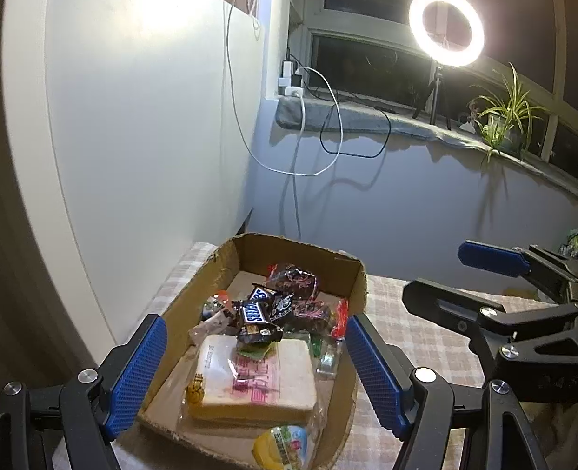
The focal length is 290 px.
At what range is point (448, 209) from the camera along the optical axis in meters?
0.75

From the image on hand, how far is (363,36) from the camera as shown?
3.751 feet

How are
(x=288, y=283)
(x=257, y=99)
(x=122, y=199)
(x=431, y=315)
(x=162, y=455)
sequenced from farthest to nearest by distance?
1. (x=257, y=99)
2. (x=288, y=283)
3. (x=122, y=199)
4. (x=162, y=455)
5. (x=431, y=315)

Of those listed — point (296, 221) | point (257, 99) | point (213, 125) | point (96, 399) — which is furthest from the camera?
point (296, 221)

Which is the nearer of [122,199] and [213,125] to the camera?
[122,199]

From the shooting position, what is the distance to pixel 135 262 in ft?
0.93

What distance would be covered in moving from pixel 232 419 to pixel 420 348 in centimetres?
23.6

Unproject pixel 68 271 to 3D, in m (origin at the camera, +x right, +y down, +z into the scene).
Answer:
(-0.169, 0.028, 0.172)

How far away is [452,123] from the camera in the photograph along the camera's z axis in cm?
121.3

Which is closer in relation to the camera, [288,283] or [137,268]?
[137,268]

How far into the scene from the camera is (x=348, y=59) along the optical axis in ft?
4.12

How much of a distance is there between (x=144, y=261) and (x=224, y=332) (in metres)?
0.13

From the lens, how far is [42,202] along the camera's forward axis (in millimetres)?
137

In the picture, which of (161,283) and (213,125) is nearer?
(161,283)

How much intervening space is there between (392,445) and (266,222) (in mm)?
734

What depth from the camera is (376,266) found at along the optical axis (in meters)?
0.88

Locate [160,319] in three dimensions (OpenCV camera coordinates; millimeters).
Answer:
(-51, 34, 103)

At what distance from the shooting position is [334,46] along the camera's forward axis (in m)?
1.22

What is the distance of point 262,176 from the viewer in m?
0.80

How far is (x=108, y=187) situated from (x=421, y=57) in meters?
1.56

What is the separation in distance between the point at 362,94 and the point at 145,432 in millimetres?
1558

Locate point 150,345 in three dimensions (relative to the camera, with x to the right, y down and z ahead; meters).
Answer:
(-0.050, 0.040, 0.090)

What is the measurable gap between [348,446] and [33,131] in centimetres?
34.1
